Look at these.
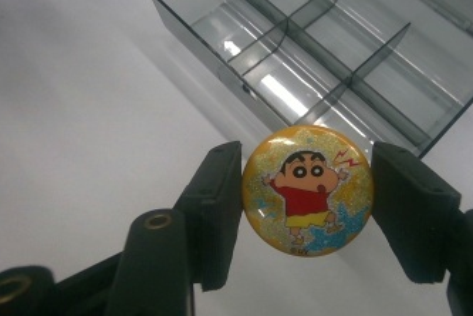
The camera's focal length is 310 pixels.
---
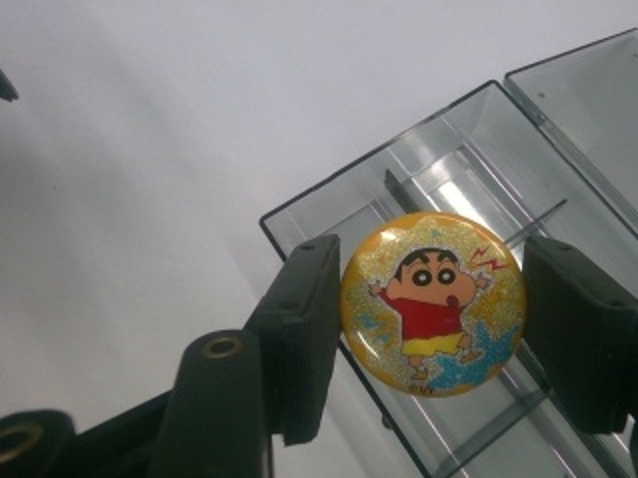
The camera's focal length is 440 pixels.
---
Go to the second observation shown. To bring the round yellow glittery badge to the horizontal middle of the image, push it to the left.
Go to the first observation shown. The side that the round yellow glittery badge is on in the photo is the right.
